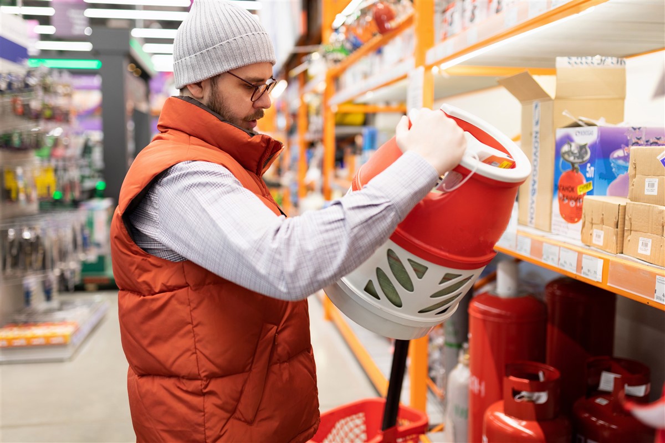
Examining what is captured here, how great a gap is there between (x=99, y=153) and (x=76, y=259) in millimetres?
3059

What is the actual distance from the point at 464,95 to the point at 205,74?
8.26ft

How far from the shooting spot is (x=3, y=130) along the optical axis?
12.6ft

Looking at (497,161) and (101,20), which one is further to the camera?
(101,20)

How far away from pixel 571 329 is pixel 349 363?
6.62 feet

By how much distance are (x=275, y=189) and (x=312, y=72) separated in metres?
4.22

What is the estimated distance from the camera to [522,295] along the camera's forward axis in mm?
2094

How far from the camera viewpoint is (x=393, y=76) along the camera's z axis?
266 cm

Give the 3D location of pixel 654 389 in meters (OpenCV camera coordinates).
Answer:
(1.19, 0.62, 2.01)

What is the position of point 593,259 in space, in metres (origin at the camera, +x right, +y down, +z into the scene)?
(0.63, 0.09, 1.31)

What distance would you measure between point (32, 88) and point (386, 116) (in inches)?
105

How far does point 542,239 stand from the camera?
1.57 meters

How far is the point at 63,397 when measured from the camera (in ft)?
10.7

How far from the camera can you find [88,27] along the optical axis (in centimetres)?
691

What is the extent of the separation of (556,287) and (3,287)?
13.0 ft

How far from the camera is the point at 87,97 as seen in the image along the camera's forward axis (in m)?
10.6

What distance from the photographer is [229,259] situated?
0.97 metres

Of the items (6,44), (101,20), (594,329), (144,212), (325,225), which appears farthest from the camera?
(101,20)

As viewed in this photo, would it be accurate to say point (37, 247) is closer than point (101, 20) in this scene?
Yes

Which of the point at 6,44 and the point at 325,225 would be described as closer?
the point at 325,225

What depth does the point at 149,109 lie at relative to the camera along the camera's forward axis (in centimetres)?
944

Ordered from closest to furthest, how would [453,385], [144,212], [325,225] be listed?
[325,225]
[144,212]
[453,385]

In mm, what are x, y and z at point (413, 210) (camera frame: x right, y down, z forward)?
(165, -22, 1109)
